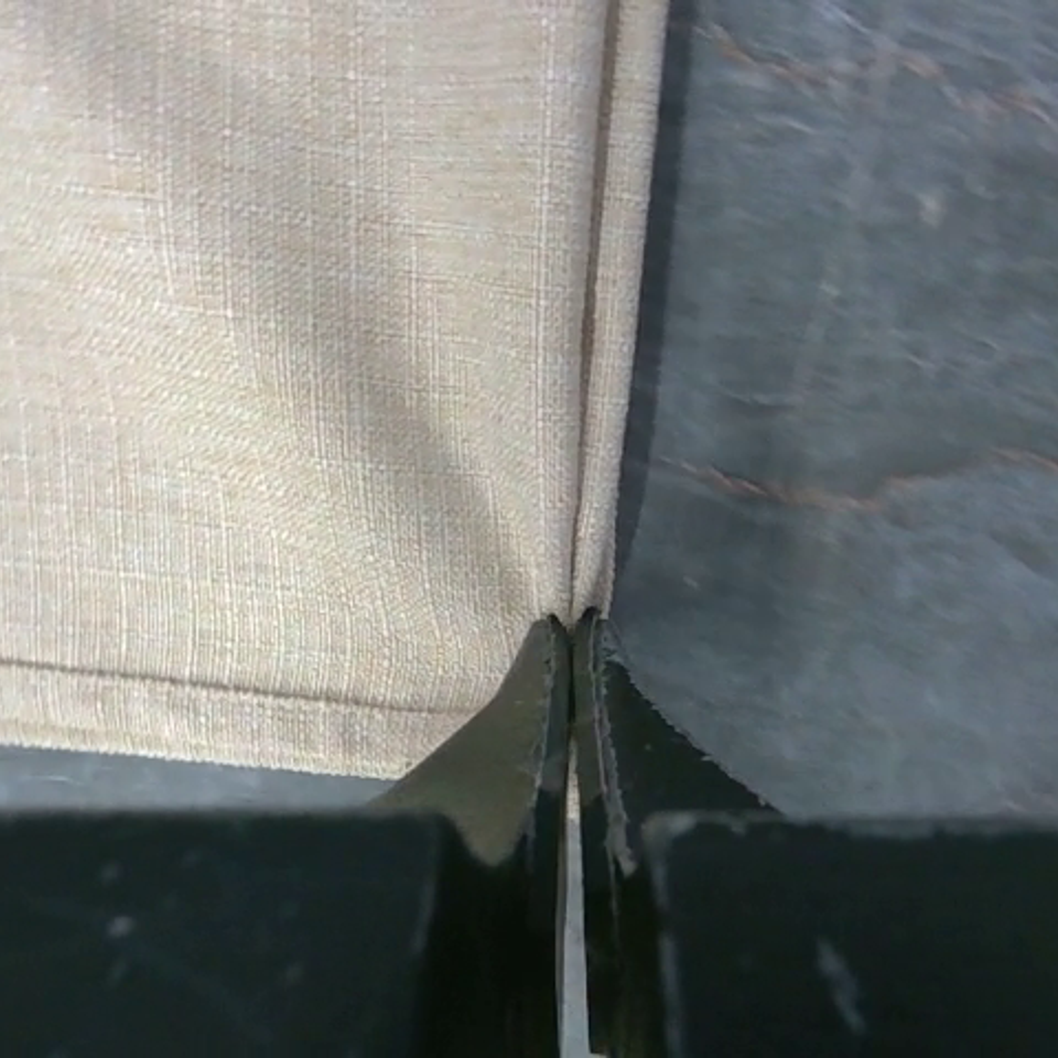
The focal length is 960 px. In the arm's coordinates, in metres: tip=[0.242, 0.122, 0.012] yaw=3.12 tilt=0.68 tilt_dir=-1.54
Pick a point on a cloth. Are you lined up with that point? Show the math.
Cloth: at (146, 276)
Going straight down, the gripper lands at: (577, 628)
Error right in the picture: about -0.064 m
Error up in the picture: about 0.055 m
Picture right, in the arm's axes = (cos(yaw), sin(yaw)) = (cos(3.12), sin(3.12)) = (-1.000, 0.022)
Picture up, in the arm's axes = (-sin(yaw), cos(yaw)) = (-0.022, -1.000)
Move = error right * picture right + error up * picture up = -0.064 * (-1.000, 0.022) + 0.055 * (-0.022, -1.000) = (0.063, -0.056) m
Goal = tip + move = (0.242, 0.122) + (0.063, -0.056) = (0.305, 0.066) m
Length of the move = sqrt(0.063^2 + (-0.056)^2) = 0.084 m
Lined up (within 0.02 m)? 0.084 >= 0.02, so no
